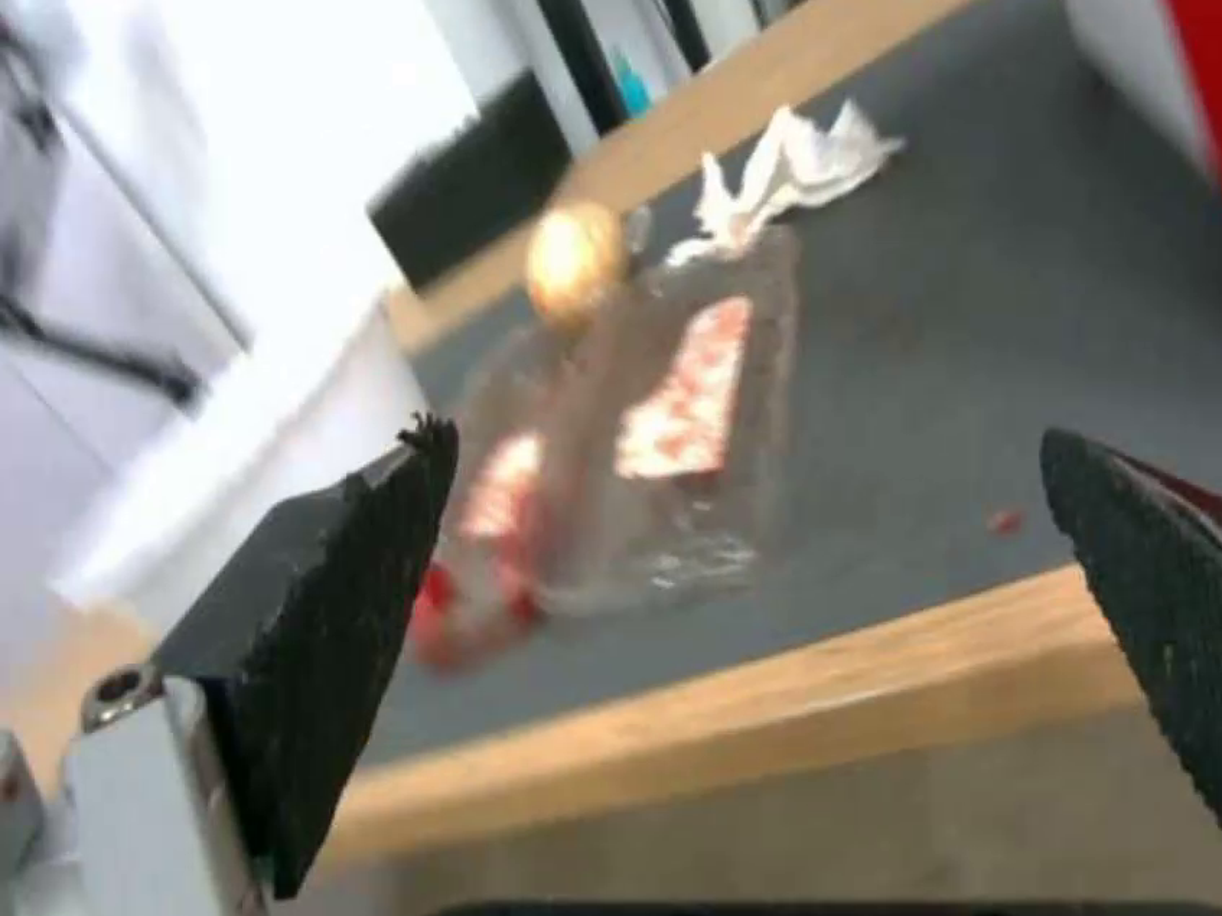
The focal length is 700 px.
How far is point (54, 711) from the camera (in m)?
0.554
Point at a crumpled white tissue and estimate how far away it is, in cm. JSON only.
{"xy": [791, 172], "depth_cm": 42.3}
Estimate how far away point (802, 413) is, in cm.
31.6
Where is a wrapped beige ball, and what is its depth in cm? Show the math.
Location: (573, 260)
Edge pixels: (524, 263), (628, 263)
Size in pixels = 628 − 524 = 104 px
Real size ≈ 7.3 cm
Depth = focal length × real size ÷ size in pixels = 700 × 7.3 ÷ 104 = 49.1 cm
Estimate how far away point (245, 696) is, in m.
0.072
